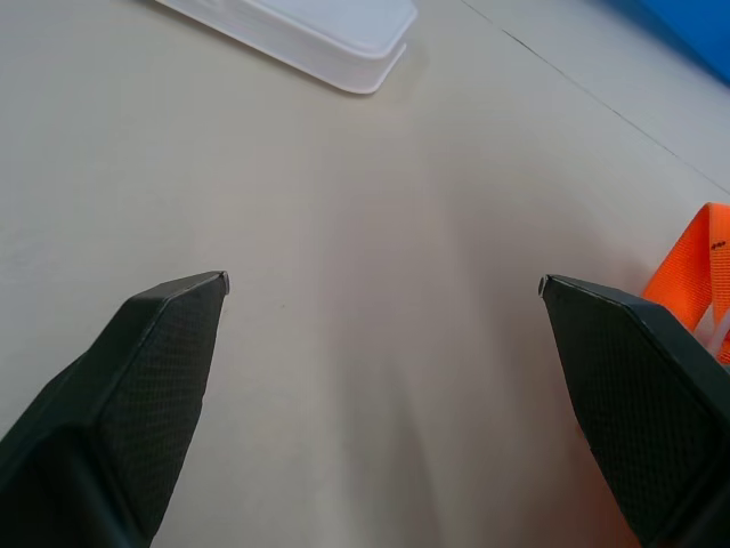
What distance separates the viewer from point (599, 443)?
7.6 centimetres

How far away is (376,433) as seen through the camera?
13.4cm

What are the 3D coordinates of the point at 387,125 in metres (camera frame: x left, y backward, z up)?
(-0.013, -0.215, 0.071)

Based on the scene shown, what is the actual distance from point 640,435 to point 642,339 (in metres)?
0.01

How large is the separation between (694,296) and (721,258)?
0.059ft

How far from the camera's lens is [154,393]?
66mm

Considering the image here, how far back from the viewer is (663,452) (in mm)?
62

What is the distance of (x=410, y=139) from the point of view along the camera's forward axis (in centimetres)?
21.4

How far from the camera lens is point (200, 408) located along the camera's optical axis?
0.08 meters

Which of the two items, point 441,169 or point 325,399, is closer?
point 325,399

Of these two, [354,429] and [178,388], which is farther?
[354,429]

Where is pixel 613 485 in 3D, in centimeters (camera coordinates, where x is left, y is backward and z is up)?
(-4.1, -7.2, -3.4)

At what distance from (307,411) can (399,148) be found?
0.13 m

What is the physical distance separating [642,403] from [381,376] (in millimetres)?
87

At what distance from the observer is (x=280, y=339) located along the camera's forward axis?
0.14 metres

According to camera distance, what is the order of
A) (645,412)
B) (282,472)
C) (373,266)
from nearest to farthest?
(645,412) → (282,472) → (373,266)

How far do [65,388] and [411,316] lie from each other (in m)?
0.12

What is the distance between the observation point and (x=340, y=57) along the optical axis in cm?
20.3

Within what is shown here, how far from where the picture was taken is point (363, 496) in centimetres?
12.3

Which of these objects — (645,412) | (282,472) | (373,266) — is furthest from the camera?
(373,266)

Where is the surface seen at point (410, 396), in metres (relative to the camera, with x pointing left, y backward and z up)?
(-0.016, -0.143, -0.039)

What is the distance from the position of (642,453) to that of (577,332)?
25 millimetres

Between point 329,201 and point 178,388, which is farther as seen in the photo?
point 329,201
